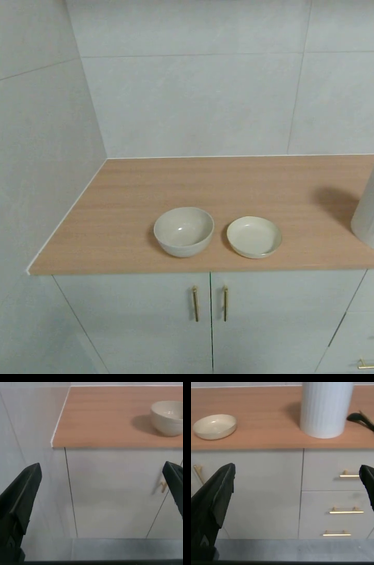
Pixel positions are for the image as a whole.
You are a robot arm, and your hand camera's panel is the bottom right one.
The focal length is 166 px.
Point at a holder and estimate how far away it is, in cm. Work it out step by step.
Position in the image: (326, 408)
Opposite edges: (300, 408), (347, 410)
Apparent size = sqrt((347 - 300)^2 + (410 - 408)^2) = 47 px
Physical size: about 13.8 cm
Depth = focal length * physical size / apparent size = 166 * 13.8 / 47 = 48.7 cm
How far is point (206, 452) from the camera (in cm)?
53.1
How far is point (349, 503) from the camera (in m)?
0.74
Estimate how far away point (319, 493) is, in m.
0.69
